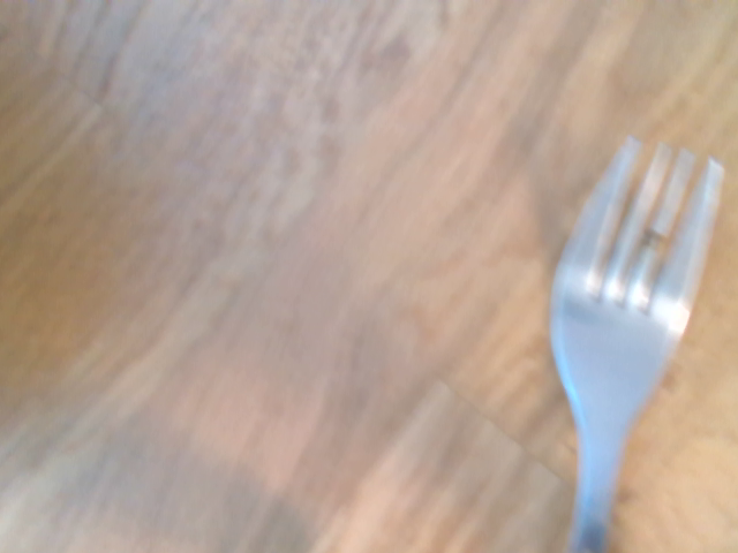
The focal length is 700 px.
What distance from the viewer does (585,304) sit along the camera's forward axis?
0.17m

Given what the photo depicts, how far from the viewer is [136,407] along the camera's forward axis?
166mm

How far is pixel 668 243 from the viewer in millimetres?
175

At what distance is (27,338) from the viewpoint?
0.547 feet

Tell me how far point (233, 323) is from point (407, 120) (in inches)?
2.61

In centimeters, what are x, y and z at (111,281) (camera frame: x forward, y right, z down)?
(16.9, -6.2, 0.3)

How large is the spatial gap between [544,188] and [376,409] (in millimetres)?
69

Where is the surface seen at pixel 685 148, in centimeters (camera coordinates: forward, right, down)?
(17.7, 7.9, -3.1)

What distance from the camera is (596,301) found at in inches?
6.78

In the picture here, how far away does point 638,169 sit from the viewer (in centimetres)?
17.6

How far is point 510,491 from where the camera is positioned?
0.17 meters

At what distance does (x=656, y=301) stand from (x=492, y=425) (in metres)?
0.05

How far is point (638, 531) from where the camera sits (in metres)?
0.17

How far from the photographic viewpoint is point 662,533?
16.8cm

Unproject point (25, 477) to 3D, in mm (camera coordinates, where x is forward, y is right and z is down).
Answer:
(163, -80, 48)

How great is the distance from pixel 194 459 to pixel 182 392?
1.6cm

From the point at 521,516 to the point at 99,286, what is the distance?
4.51 inches

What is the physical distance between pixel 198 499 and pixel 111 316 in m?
0.05
